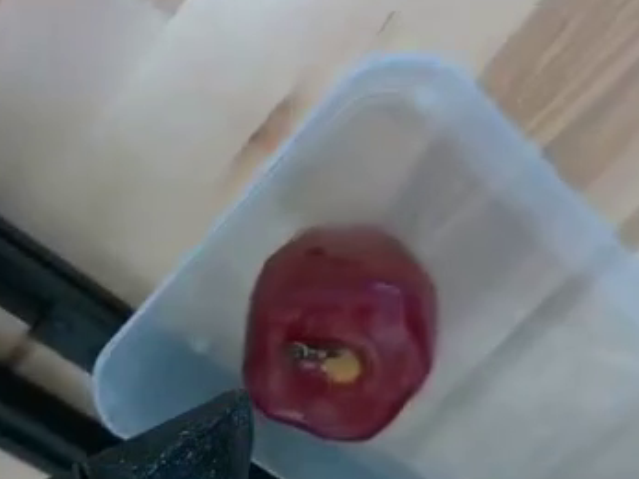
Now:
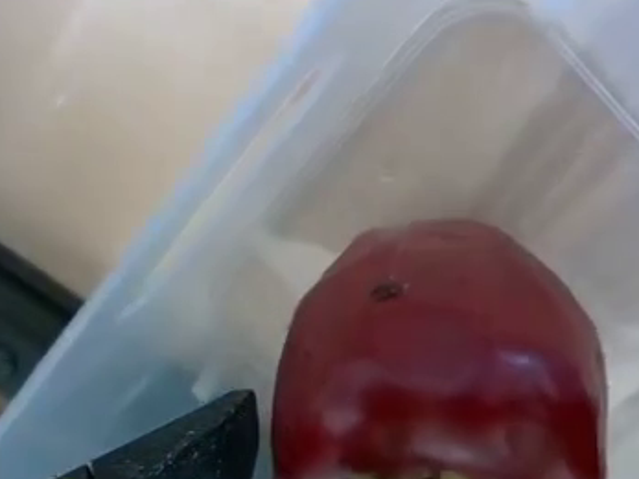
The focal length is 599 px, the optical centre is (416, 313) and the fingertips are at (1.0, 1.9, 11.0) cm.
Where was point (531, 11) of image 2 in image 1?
[411, 104]
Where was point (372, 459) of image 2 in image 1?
[304, 336]
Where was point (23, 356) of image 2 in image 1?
[76, 324]
